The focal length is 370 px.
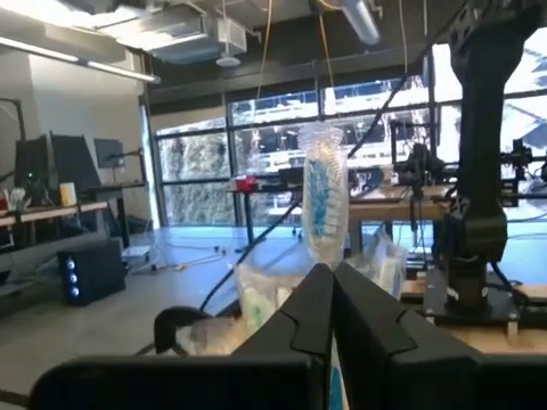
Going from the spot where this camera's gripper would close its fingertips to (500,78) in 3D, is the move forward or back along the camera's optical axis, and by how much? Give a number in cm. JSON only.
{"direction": "forward", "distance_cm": 32.2}

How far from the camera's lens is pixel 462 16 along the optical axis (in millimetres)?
421

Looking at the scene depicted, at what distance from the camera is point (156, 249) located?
190.10 inches

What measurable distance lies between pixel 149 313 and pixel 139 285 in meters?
0.839

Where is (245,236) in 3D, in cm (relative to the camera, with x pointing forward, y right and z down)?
(509.5, -37.4, 42.8)

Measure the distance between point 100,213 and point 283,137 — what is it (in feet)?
7.726

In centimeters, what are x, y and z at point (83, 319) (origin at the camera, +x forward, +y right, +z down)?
(302.0, -150.4, 91.1)

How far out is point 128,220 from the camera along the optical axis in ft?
16.426

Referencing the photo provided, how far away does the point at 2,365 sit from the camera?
7.882ft

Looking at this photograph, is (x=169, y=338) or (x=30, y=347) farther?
(x=30, y=347)

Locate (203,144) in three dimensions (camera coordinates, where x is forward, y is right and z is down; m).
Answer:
(5.305, -0.980, -0.861)

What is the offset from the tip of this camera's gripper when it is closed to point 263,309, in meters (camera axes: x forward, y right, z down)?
(0.078, -0.023, 0.032)

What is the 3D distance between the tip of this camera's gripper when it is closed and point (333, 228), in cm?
1.3

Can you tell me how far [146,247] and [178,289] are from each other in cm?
143.4

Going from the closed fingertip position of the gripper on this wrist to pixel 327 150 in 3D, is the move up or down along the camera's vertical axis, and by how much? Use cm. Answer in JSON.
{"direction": "up", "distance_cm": 3.7}

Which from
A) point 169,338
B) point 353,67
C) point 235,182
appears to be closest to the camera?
point 169,338

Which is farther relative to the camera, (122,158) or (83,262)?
(122,158)

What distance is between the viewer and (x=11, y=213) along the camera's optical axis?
3.145 m

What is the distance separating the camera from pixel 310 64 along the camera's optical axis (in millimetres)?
4617

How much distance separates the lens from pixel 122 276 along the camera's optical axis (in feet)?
12.065

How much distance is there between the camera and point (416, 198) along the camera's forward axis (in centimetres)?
178.4

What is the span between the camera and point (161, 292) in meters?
3.483

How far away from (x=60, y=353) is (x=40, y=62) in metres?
3.492

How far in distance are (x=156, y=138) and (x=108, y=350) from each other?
372.1cm

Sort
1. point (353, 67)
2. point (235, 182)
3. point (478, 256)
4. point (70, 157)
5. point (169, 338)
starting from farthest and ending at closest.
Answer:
point (235, 182) → point (353, 67) → point (70, 157) → point (169, 338) → point (478, 256)

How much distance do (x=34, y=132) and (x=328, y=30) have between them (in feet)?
11.888

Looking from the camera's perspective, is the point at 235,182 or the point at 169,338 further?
the point at 235,182
